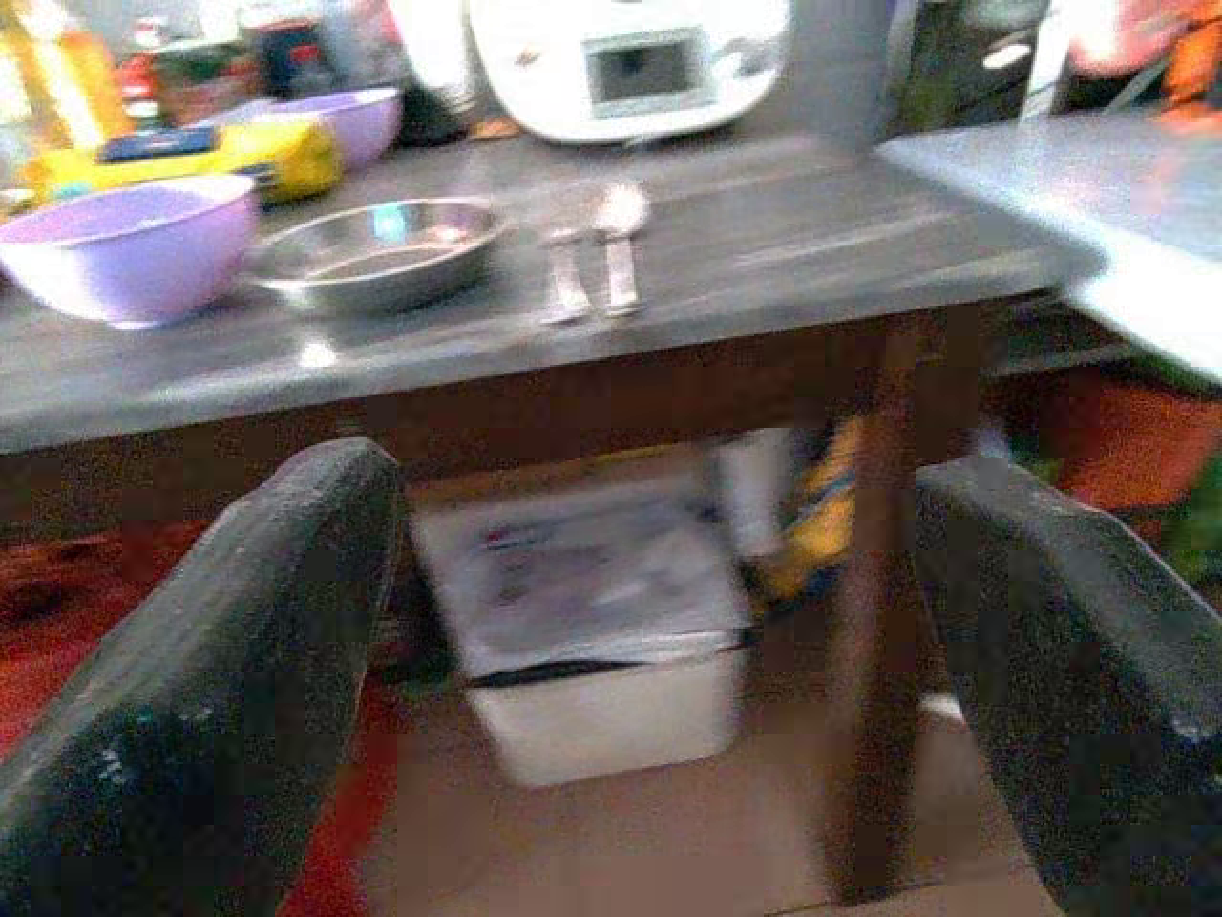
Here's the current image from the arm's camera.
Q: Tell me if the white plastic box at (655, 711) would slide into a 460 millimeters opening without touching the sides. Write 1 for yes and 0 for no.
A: 1
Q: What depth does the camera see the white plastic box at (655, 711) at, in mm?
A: Depth: 914 millimeters.
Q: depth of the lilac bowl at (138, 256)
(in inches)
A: Roughly 16 inches.
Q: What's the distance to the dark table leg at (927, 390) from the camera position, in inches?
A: Its depth is about 18 inches.
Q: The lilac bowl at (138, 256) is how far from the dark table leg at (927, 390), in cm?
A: Estimated: 45 centimeters.
